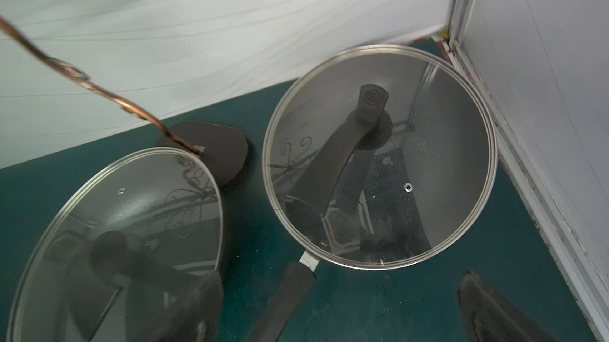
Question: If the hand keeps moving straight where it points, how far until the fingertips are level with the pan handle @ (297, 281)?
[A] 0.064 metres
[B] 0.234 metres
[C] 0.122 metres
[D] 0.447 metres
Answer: C

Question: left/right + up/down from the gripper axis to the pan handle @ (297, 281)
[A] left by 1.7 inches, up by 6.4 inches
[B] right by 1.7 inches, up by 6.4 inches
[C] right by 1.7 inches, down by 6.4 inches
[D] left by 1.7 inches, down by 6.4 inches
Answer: D

